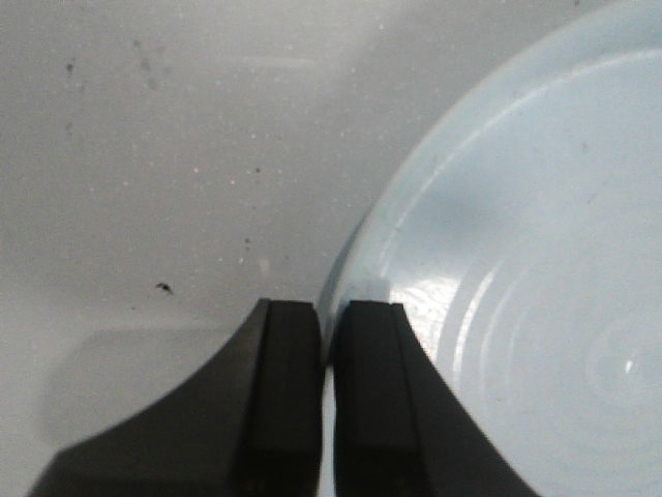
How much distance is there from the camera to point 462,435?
76 millimetres

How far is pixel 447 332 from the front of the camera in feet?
0.433

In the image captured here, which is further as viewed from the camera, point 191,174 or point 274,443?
point 191,174

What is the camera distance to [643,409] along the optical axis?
142mm

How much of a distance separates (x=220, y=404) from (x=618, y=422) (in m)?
0.120

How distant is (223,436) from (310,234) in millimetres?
64

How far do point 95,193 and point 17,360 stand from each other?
0.047 m

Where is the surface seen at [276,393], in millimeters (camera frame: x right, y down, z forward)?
(-9, 27, 82)

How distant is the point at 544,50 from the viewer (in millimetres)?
118

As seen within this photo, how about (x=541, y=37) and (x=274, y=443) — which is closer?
(x=274, y=443)

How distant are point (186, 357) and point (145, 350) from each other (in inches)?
0.40

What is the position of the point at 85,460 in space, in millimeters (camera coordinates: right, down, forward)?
(-29, 28, 60)

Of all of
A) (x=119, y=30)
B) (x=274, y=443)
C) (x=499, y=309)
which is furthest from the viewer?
(x=499, y=309)

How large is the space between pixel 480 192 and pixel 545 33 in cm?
3.9

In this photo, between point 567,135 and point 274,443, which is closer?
point 274,443

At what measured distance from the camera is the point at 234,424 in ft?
0.228

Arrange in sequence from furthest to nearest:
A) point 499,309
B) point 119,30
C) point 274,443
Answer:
1. point 499,309
2. point 119,30
3. point 274,443

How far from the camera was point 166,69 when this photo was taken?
0.112 meters

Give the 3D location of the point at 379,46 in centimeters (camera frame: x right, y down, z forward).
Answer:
(1.1, -4.1, 11.5)

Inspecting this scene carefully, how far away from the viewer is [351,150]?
120 millimetres

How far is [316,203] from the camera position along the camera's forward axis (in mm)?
123

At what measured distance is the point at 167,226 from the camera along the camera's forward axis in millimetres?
121

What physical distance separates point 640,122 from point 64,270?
0.142m
